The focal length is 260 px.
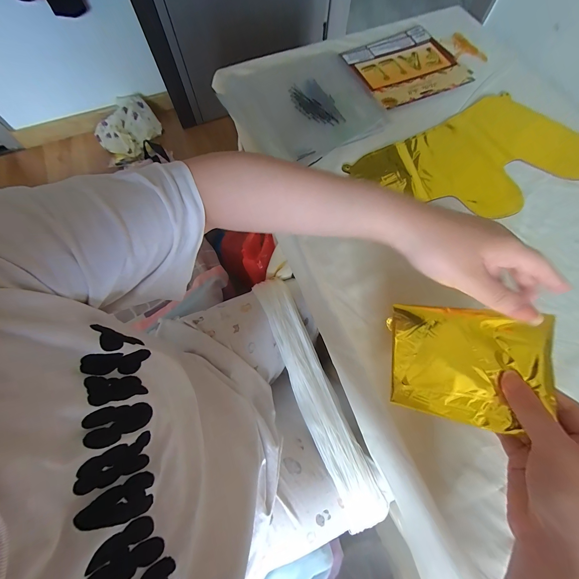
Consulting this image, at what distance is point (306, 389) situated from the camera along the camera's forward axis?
51.3 centimetres

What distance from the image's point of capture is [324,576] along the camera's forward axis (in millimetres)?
502

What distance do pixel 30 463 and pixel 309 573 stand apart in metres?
0.553

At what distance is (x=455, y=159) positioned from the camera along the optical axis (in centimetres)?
42.4

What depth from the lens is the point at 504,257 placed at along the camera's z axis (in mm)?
209

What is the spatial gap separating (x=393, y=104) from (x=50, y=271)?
54.8 centimetres

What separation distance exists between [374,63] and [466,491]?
26.72 inches

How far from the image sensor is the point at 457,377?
24.5cm

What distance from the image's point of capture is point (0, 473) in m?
0.150

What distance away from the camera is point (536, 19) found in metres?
0.742

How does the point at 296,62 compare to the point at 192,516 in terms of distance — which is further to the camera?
the point at 296,62

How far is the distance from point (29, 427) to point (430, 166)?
1.824 feet

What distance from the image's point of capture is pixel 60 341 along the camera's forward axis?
204mm

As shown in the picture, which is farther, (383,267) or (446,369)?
(383,267)

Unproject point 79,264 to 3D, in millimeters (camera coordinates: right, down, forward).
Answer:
(-176, -21, 219)

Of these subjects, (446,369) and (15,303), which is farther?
(446,369)

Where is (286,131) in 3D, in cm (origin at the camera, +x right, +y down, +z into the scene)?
(-0.5, -28.5, 47.4)

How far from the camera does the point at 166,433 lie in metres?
0.279

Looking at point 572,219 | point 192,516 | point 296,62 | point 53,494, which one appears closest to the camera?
point 53,494

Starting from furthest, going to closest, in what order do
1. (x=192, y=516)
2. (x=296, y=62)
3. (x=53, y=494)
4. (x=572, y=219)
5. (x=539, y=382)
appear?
(x=296, y=62), (x=572, y=219), (x=192, y=516), (x=539, y=382), (x=53, y=494)

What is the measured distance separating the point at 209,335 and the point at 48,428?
32.6cm

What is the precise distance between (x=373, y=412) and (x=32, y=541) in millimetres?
330

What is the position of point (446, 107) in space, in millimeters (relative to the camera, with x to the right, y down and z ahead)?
(290, -336, 484)
